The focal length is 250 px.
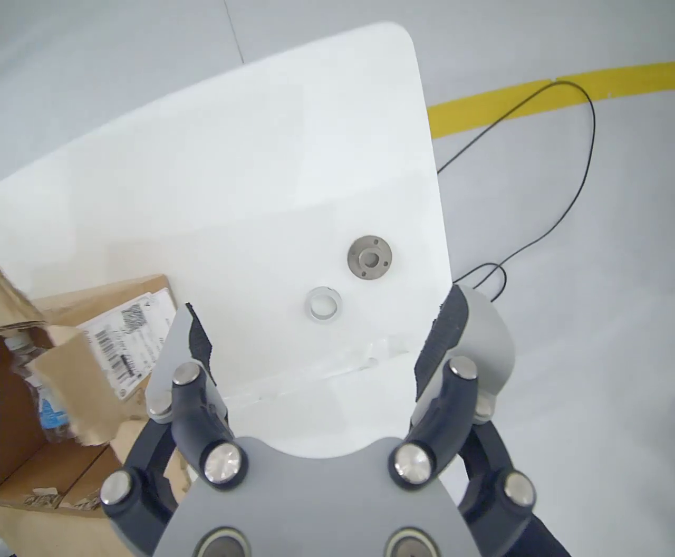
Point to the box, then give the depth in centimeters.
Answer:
(68, 368), 18.3 centimeters

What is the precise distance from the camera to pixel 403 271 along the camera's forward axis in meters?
0.327

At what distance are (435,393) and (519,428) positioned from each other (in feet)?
4.683

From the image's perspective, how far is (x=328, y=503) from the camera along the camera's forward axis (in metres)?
0.051

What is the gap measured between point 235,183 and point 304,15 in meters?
0.818

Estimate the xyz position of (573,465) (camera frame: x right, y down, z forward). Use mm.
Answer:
(1188, 885, 1083)

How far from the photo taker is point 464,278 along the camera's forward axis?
0.940 m

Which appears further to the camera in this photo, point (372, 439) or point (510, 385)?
point (510, 385)

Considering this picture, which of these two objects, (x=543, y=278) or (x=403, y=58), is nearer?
(x=403, y=58)

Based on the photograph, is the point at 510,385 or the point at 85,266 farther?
the point at 510,385

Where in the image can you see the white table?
(238,157)

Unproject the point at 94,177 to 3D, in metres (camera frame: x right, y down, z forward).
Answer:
(-0.292, -0.129, 0.304)

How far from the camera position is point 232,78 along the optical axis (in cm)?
26.8

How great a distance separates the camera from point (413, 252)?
0.320 metres

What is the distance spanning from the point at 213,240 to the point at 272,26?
2.776 feet

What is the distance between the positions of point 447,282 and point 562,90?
1.040 metres

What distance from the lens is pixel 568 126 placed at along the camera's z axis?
2.623ft

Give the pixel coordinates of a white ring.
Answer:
[321, 305]

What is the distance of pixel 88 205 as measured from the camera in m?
0.315

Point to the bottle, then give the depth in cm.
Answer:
(51, 410), 34.4 cm

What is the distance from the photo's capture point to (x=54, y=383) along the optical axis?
172mm

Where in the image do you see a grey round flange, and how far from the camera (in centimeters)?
[369,257], 31.2 centimeters
